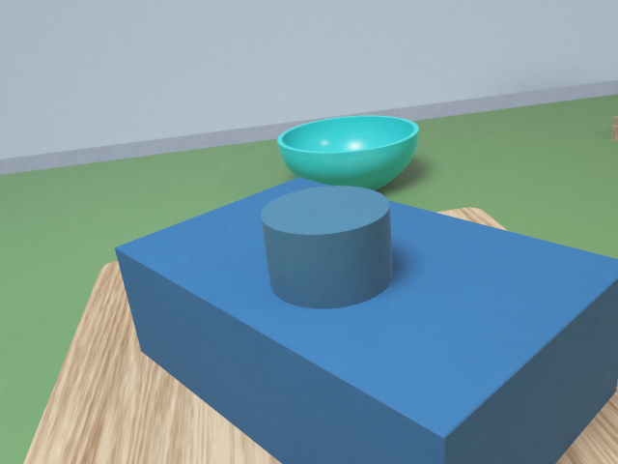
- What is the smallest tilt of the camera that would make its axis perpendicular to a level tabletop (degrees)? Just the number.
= 66
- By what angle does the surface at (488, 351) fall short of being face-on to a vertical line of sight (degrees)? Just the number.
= 0
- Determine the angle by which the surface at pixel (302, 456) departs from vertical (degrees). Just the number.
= 0
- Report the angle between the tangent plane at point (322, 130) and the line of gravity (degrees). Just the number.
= 9
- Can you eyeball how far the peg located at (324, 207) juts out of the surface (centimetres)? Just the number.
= 3.0
